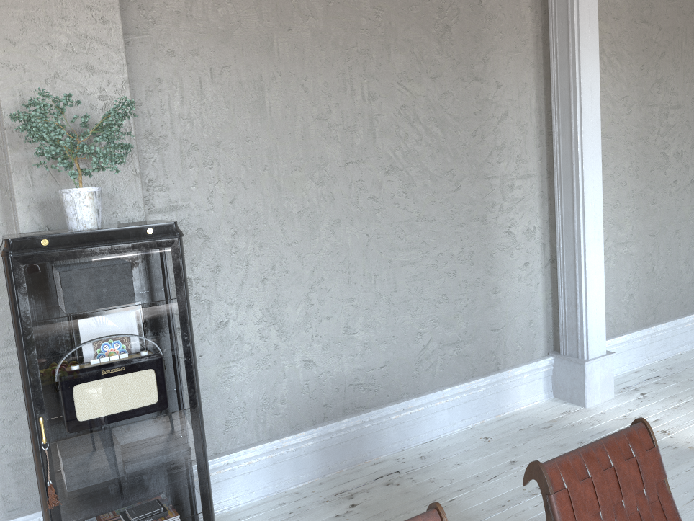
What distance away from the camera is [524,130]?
396 cm

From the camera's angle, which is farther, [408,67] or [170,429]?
[408,67]

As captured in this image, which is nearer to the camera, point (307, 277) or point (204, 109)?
point (204, 109)

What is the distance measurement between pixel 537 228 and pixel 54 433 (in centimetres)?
302

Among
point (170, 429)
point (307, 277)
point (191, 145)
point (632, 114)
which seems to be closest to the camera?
point (170, 429)

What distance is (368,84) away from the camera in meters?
3.39

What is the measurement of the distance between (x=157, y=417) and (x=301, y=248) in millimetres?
1201

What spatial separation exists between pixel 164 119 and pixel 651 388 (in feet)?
11.5

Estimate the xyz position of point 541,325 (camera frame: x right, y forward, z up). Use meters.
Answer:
(1.28, 4.16, -0.43)

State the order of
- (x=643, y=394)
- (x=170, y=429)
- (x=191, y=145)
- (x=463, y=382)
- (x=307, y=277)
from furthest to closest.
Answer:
(x=643, y=394) > (x=463, y=382) > (x=307, y=277) > (x=191, y=145) > (x=170, y=429)

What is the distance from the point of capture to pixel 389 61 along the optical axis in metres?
3.44

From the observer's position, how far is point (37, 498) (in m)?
2.77

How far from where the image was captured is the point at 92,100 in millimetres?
2565

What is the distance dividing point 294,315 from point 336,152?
2.86 ft

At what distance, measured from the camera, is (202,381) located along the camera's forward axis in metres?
3.08

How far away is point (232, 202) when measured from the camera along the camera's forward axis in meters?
3.08

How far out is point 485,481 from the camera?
320cm

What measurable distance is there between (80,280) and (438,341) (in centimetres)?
216

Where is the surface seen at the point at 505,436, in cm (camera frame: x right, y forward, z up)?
(93, 371, -103)

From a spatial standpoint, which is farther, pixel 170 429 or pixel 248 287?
pixel 248 287

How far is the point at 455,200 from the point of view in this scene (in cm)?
373

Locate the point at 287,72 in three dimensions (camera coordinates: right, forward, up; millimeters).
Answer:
(-292, 3163, 926)

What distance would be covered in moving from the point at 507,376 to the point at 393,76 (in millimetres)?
1969
